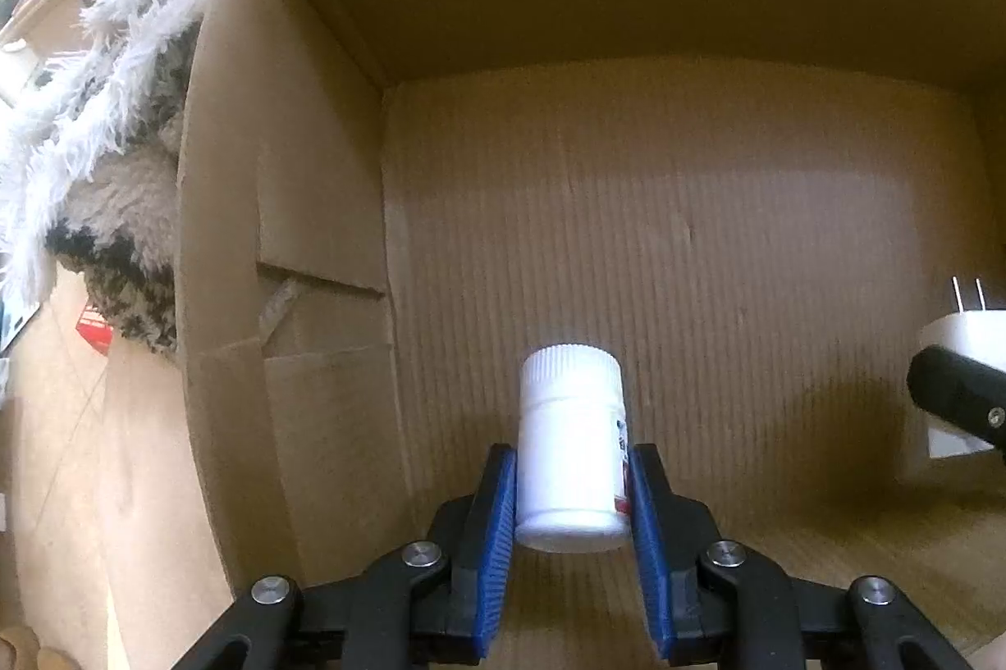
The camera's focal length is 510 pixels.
**Range to the charger at (x=980, y=342)?
Options: 11 centimetres | 20 centimetres**
11 centimetres

**Is the breadth of the white plastic bottle at (x=572, y=448) smaller than 4 centimetres?
Options: No | Yes**
Yes

**How far from the camera would you say the open cardboard box at (x=686, y=226) is?
Options: 8 centimetres | 17 centimetres | 24 centimetres | 11 centimetres**
17 centimetres

**Next: overall length of the white plastic bottle at (x=572, y=448).
Options: 8 centimetres | 24 centimetres | 5 centimetres | 14 centimetres**
5 centimetres

**I'm wondering how far the white plastic bottle at (x=572, y=448) is from the open cardboard box at (x=686, y=226).
Options: 9 centimetres | 21 centimetres | 4 centimetres**
9 centimetres

